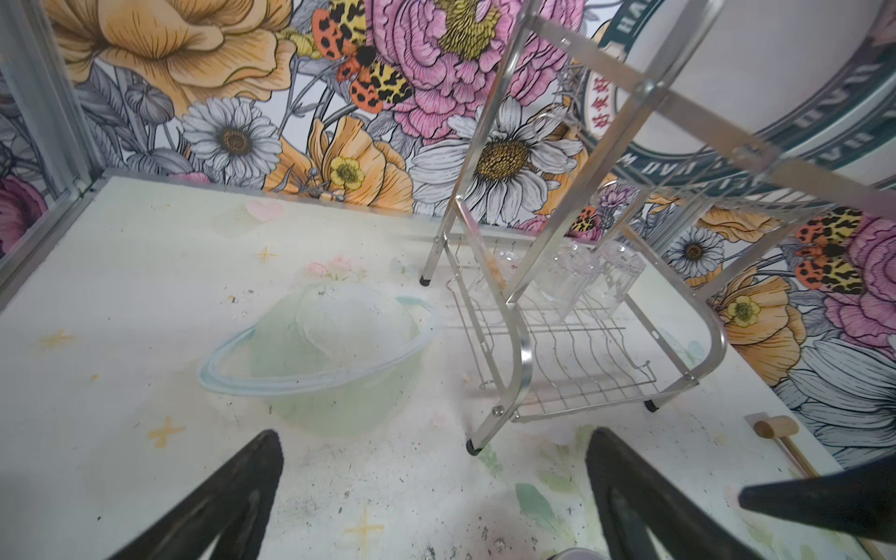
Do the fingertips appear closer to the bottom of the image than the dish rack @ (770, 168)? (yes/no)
Yes.

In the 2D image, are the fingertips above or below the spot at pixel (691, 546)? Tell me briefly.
The fingertips appear above the spot at pixel (691, 546) in the 2D image.

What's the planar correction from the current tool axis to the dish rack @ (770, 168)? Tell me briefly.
The horizontal and vertical correction to target the dish rack @ (770, 168) is 6.0in right and 2.4in up.

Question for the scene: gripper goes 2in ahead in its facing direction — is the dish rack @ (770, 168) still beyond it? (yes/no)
Yes

